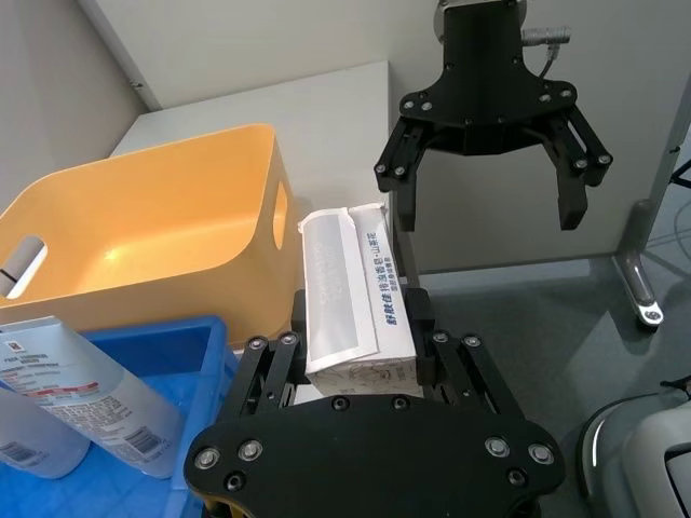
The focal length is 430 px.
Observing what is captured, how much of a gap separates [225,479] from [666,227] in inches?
62.91

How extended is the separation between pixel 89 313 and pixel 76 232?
22.9 cm

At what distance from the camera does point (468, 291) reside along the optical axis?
50.44 inches

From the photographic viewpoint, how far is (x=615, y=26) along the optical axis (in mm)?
741

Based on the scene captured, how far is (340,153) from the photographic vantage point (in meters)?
0.604

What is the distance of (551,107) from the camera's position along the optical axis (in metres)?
0.215

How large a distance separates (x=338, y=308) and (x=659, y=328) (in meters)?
1.251

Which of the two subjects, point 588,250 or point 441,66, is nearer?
point 441,66

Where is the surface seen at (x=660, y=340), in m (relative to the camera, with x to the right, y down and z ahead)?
(0.798, 0.205, 1.062)

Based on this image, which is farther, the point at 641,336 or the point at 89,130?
the point at 641,336

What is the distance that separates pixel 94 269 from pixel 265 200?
0.318 metres

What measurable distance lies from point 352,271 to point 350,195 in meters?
0.387

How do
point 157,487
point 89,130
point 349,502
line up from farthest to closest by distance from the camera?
point 89,130, point 157,487, point 349,502

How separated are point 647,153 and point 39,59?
117.8cm

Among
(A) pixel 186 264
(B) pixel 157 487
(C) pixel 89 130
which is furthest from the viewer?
(C) pixel 89 130

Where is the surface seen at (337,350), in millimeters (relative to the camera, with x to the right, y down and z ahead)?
(-2, 30, 140)

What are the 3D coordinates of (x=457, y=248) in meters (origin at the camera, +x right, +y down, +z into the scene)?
(0.314, -0.030, 1.185)

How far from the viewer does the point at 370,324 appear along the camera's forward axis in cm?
14.3

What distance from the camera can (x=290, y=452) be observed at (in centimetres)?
9.8

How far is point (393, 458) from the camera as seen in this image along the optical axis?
0.096 meters

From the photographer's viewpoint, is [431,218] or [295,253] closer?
[295,253]

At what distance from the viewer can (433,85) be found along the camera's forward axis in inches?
9.19

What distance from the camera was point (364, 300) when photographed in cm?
14.7
